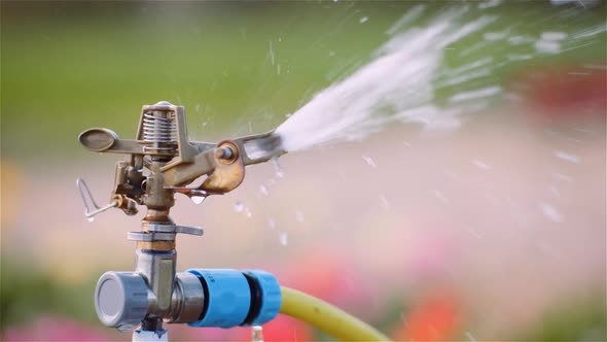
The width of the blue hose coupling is 31 mm.
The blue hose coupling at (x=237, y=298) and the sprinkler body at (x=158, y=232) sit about 56 mm from each other.
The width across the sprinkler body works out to 112 mm.
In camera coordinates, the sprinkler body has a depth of 730 mm.
